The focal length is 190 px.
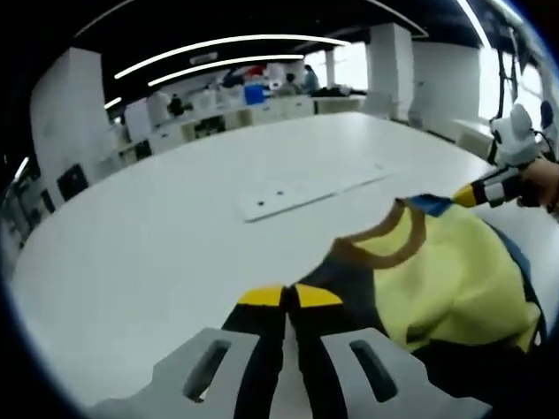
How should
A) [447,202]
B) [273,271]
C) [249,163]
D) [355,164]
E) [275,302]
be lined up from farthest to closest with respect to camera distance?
[249,163] → [355,164] → [447,202] → [273,271] → [275,302]

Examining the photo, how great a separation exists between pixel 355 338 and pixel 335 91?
2.75 m

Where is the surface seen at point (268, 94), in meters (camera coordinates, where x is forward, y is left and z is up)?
(4.364, 0.325, 3.090)

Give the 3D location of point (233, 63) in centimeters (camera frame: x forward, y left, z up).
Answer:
(452.3, 151.4, 464.2)

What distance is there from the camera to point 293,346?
4.30 inches

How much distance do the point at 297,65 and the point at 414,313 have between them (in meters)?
6.87

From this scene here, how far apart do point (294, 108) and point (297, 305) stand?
227.2 cm

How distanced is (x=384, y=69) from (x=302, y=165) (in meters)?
4.33

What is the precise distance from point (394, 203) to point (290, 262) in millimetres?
161

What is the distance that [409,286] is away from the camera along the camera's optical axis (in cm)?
12.1

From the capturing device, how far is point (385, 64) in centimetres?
262.1

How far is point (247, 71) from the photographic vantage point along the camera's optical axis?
4.78 m

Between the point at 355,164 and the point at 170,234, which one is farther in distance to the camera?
the point at 355,164

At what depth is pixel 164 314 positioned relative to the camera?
0.437 feet

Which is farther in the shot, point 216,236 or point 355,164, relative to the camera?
point 355,164

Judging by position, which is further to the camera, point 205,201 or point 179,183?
point 179,183

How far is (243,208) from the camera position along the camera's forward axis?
0.842 feet

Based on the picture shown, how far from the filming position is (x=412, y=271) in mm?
131

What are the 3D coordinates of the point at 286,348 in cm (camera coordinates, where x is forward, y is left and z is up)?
(10.8, -0.4, -10.1)

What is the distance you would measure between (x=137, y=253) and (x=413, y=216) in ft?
1.20

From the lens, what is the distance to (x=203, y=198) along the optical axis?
0.29 m

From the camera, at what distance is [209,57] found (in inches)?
155.46

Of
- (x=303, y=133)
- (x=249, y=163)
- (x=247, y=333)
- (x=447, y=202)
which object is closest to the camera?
(x=247, y=333)
